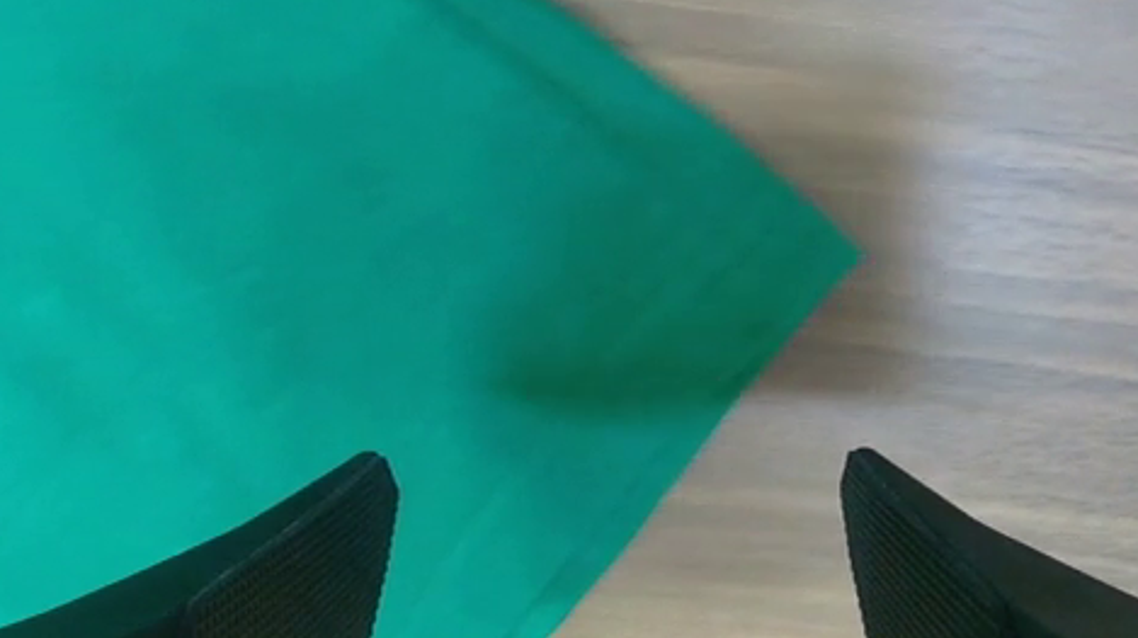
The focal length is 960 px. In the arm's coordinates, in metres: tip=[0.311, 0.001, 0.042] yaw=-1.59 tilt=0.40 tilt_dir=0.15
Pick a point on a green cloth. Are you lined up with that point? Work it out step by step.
Green cloth: pixel (258, 190)
Spot straight below the gripper: (629, 392)
Offset right in the picture ≈ -0.060 m
Offset up in the picture ≈ 0.037 m
Picture right, in the arm's axes = (cos(yaw), sin(yaw)) = (cos(-1.59), sin(-1.59)) = (-0.019, -1.000)
Picture up, in the arm's axes = (-sin(yaw), cos(yaw)) = (1.000, -0.019)
Move = offset right × picture right + offset up × picture up = -0.060 × (-0.019, -1.000) + 0.037 × (1.000, -0.019) = (0.038, 0.059) m
Goal = tip + move = (0.311, 0.001) + (0.038, 0.059) = (0.349, 0.060) m
Length of the move = √(0.038² + 0.059²) = 0.070 m
Lined up (within 0.02 m)? 0.070 ≥ 0.02, so no
